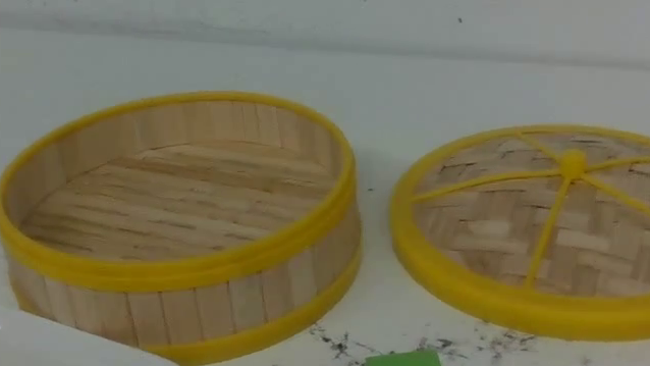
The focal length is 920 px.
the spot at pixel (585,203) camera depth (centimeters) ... 55.8
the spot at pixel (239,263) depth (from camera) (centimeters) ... 47.4
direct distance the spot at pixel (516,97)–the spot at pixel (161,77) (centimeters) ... 30.6
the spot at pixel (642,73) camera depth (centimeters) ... 78.8
